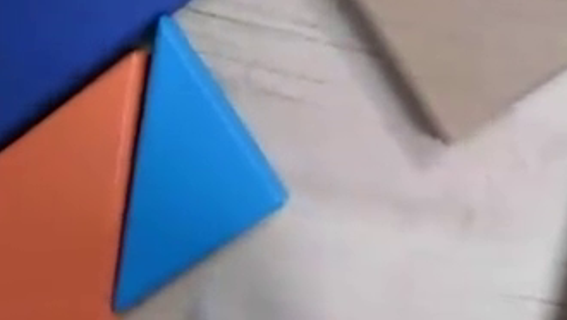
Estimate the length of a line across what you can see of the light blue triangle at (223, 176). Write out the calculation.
True size ≈ 2.4 cm
Endpoints: (134, 162), (280, 185)
Size in the image = √((280 − 134)² + (185 − 162)²) = 148 px
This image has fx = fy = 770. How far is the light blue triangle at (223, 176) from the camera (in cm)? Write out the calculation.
Depth = focal length × true size / size in the image = 770 × 2.4 / 148 = 12.5 cm
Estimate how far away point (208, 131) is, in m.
0.126
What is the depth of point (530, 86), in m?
0.125
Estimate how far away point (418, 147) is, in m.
0.129
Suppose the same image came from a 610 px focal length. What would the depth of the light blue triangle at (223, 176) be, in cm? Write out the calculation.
Depth = focal length × true size / size in the image = 610 × 2.4 / 148 = 9.9 cm
